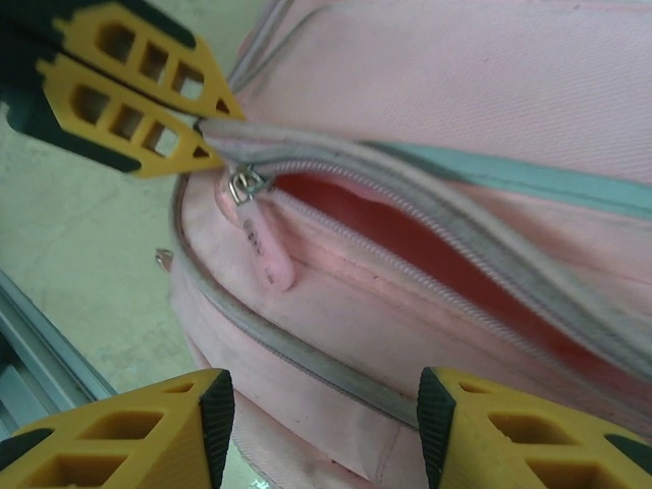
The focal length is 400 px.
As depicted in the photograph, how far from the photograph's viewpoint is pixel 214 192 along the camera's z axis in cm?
14.5

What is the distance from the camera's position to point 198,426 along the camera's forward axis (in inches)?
2.84

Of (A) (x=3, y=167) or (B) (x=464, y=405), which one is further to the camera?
(A) (x=3, y=167)

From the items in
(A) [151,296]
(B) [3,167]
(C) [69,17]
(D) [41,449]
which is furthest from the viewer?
(B) [3,167]

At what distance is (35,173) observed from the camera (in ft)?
1.266

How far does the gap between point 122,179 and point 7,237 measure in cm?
13.3

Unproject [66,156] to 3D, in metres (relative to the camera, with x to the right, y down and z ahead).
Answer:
(-0.251, -0.084, 0.378)

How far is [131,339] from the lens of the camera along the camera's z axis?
0.926 ft

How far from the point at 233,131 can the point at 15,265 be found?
33.6 centimetres

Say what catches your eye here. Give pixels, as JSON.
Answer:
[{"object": "pink tag", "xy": [262, 251]}]

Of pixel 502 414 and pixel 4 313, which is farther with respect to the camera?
pixel 4 313

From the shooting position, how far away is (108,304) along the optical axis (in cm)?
30.0

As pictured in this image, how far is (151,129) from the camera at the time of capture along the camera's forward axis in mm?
123

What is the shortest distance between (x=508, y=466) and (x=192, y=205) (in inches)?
5.10

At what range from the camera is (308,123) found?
0.166 metres

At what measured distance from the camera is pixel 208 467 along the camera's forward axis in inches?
3.06

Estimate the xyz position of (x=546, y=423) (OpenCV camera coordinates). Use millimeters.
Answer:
(38, 31, 69)

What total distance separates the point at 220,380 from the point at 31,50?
9.6 centimetres
